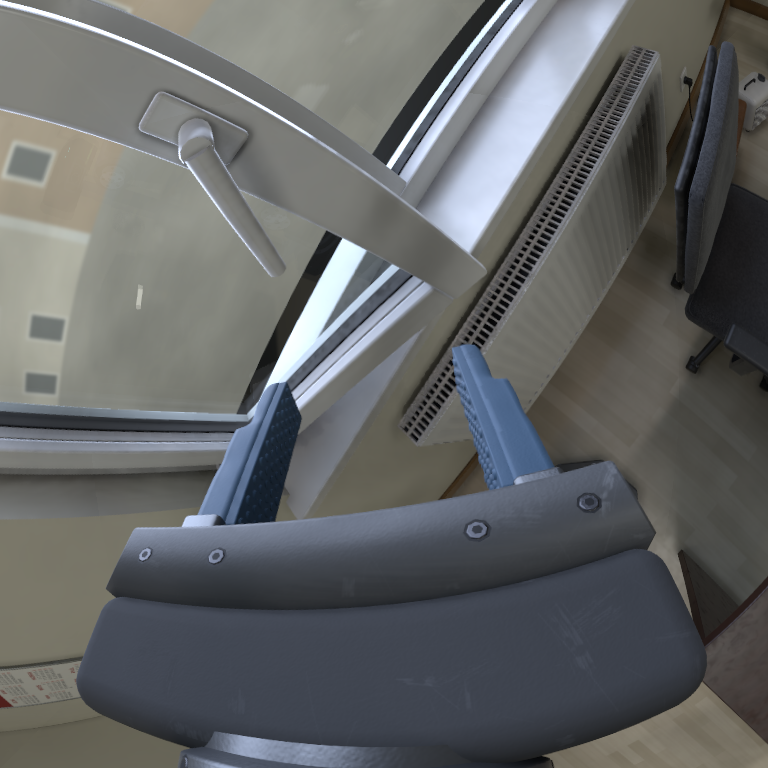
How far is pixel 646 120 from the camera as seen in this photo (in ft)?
1.857

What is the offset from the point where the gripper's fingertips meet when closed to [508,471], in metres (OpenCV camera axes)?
(0.035, 0.021, -0.069)

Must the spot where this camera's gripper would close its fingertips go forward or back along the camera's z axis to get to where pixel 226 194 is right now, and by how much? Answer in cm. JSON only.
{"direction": "forward", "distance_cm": 3.2}

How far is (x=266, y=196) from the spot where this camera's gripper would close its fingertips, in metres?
0.193

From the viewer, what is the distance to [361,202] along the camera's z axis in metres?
0.297

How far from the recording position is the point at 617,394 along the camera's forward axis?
122.5cm

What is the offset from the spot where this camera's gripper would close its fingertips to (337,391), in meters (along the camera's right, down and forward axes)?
(-0.069, 0.012, 0.442)

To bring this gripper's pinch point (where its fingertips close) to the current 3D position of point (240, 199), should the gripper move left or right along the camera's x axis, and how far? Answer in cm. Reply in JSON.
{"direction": "left", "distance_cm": 8.2}

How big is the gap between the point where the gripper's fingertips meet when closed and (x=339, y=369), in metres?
0.399

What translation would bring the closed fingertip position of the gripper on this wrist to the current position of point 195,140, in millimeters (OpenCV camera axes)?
(-96, -130, -1)

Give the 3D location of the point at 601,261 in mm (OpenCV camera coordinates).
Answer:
(578, -326, 849)

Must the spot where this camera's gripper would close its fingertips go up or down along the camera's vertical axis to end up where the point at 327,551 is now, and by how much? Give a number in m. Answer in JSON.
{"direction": "down", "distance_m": 0.030}

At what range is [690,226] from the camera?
16.82 inches

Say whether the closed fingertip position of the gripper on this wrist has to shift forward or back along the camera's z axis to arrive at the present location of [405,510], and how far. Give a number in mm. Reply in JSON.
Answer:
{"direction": "back", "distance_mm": 88}

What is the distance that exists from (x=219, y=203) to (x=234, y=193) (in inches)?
0.42

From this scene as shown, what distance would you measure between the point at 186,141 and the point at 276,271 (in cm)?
12.3

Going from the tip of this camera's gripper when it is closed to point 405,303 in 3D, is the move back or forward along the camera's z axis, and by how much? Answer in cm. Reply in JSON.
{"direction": "forward", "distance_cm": 33.1}

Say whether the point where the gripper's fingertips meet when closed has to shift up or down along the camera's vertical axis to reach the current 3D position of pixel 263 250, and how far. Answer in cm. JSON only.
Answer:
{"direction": "up", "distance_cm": 9.2}

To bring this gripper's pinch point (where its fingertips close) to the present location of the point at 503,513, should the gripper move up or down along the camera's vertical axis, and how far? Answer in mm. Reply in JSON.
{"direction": "down", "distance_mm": 22}

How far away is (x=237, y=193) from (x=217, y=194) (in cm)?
1.3
